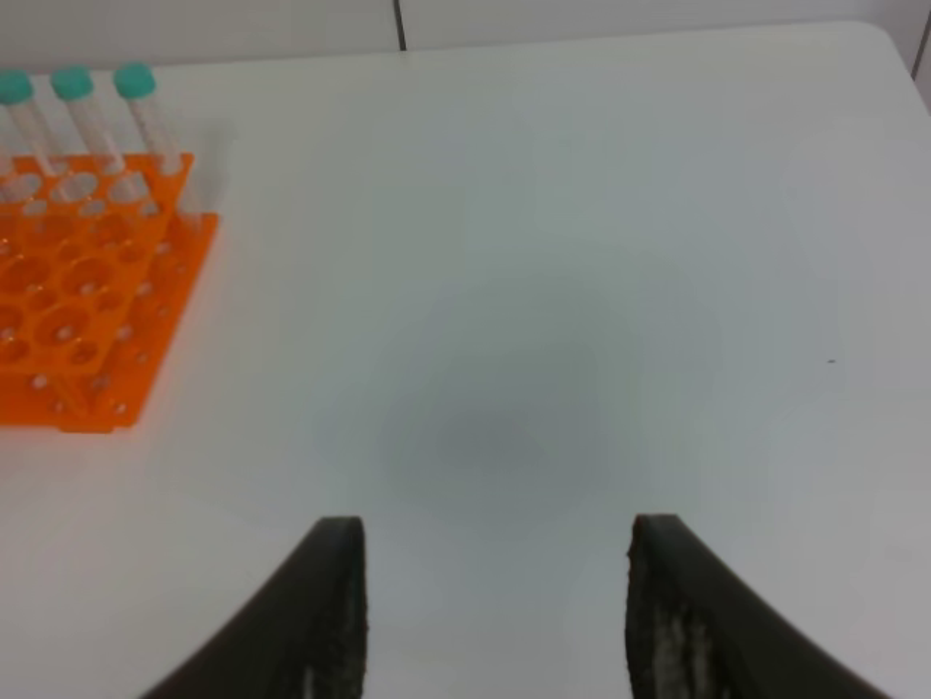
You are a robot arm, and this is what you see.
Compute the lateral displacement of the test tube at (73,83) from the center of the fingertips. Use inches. Seen from the wrist camera, the test tube at (73,83) is offset from the fingertips by 7.8in to the left.
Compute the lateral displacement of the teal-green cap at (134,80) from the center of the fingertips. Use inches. Seen from the wrist camera, the teal-green cap at (134,80) is offset from the fingertips by 6.5in to the left.
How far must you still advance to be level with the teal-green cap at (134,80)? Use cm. Projected onto the approach axis, the distance from the fingertips to the teal-green cap at (134,80) comes to 39.2cm.
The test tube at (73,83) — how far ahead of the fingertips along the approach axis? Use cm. Measured along the approach axis, the fingertips are short of the test tube at (73,83) by 39.7cm.
